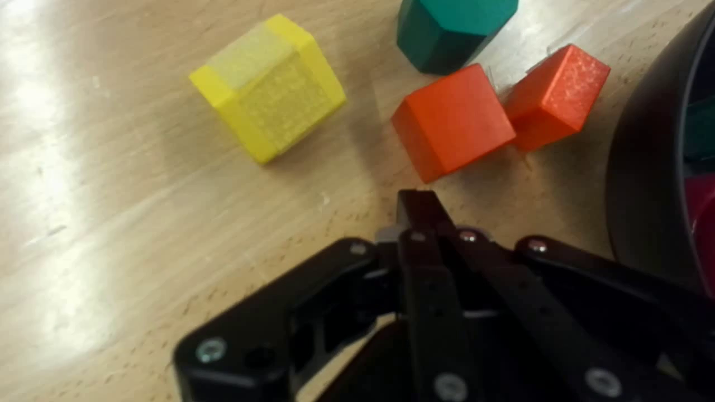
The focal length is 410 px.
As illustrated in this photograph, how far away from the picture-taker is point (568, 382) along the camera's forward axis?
6.9 cm

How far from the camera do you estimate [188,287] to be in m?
0.162

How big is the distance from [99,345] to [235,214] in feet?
0.231

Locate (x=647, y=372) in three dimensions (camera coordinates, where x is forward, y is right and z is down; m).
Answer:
(0.079, 0.055, 0.033)

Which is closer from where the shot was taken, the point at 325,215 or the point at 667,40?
the point at 325,215

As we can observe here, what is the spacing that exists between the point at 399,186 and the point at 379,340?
9.6 cm

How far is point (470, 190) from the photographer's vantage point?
178mm

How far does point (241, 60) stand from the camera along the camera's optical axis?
0.448 feet

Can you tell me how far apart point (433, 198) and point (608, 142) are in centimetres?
9.3

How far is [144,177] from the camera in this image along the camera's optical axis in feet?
0.535

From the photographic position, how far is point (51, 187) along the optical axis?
15.9cm

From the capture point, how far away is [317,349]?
0.104 metres

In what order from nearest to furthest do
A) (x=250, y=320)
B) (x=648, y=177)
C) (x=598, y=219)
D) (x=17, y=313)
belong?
1. (x=250, y=320)
2. (x=648, y=177)
3. (x=17, y=313)
4. (x=598, y=219)

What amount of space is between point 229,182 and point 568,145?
149 millimetres

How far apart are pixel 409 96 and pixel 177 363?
11.1 centimetres

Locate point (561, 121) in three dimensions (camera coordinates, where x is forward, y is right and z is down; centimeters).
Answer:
(14.6, 7.2, -2.9)

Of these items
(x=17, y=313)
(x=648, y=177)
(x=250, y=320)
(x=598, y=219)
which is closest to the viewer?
(x=250, y=320)

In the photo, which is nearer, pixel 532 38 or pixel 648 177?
pixel 648 177

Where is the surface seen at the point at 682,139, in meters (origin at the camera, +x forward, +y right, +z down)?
(0.112, 0.088, -0.017)

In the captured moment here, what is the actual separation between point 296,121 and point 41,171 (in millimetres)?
104

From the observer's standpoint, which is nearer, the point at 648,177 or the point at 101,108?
the point at 648,177

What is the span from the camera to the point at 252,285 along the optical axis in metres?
0.165

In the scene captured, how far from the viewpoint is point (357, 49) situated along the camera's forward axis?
177 mm
